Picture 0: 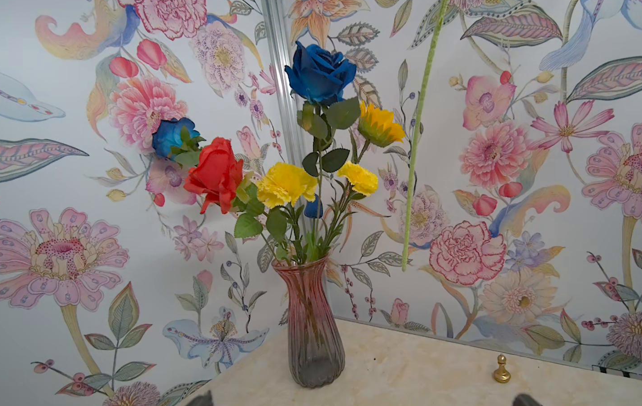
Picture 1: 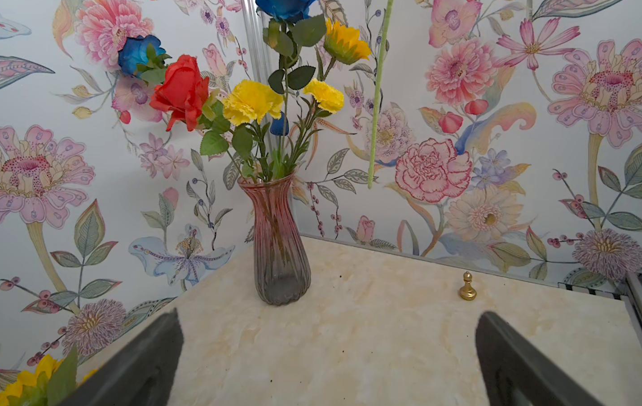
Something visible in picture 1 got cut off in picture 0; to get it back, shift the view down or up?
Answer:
down
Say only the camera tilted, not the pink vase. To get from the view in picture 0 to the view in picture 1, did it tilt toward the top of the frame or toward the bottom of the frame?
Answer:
toward the bottom of the frame
